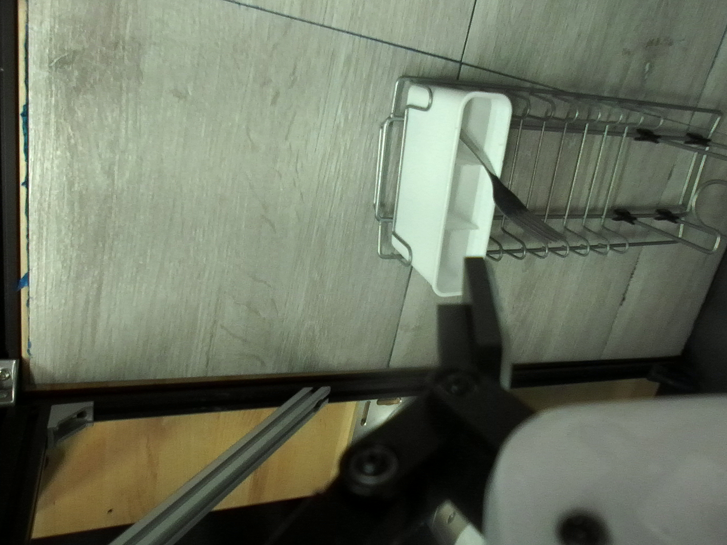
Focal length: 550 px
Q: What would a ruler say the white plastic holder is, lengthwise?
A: 0.152 m
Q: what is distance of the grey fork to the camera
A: 0.405 m
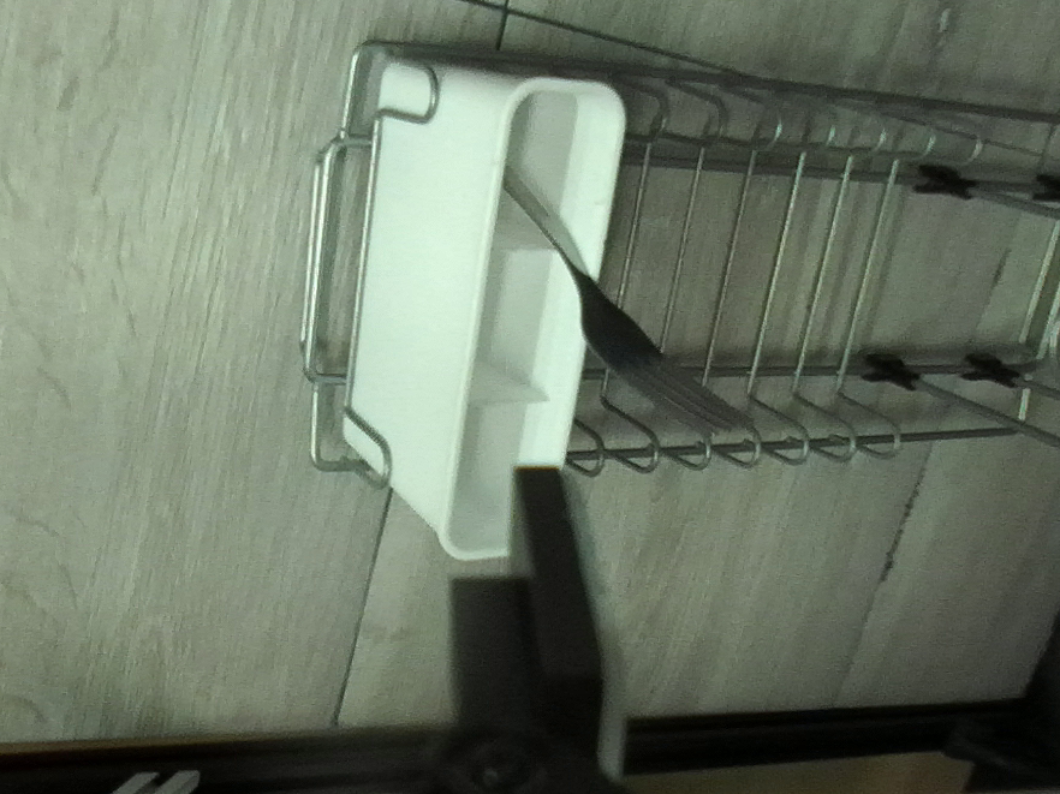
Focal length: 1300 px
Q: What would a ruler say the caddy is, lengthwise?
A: 0.151 m
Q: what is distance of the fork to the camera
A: 0.404 m
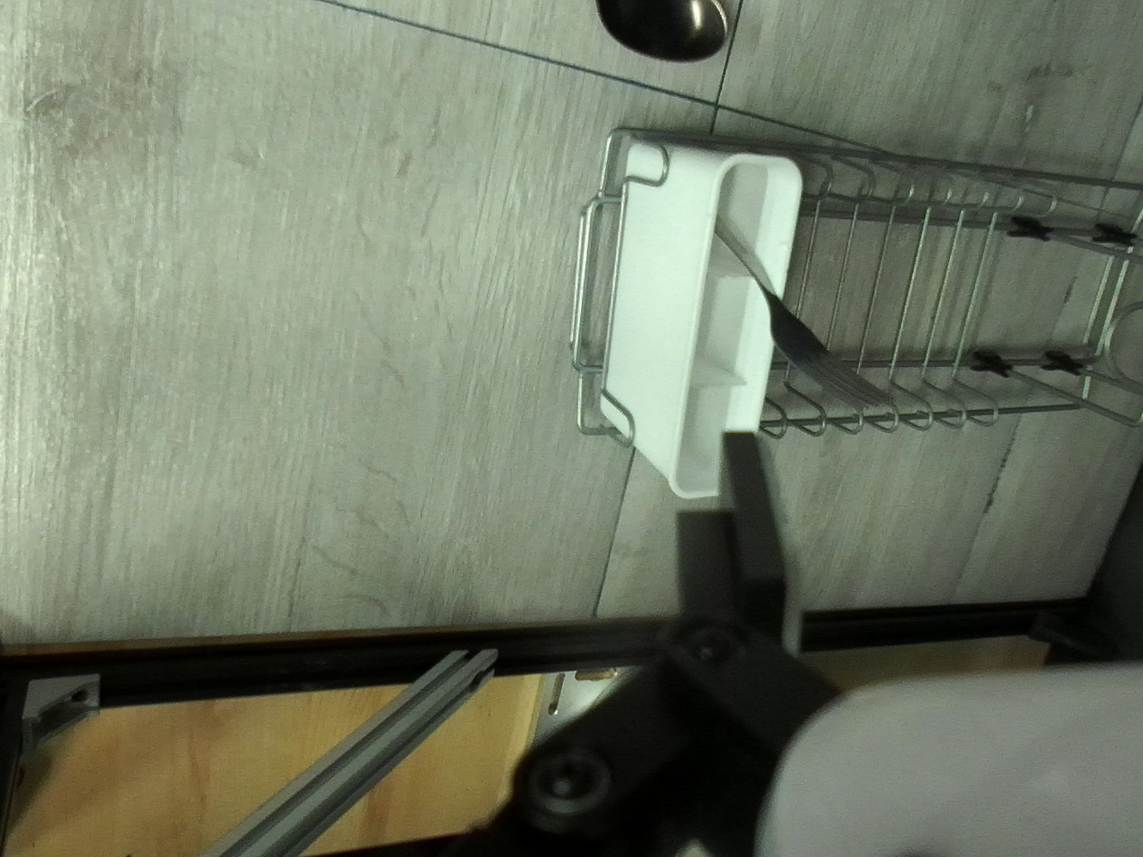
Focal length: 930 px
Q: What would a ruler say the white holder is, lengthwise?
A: 0.149 m
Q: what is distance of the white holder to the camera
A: 0.409 m
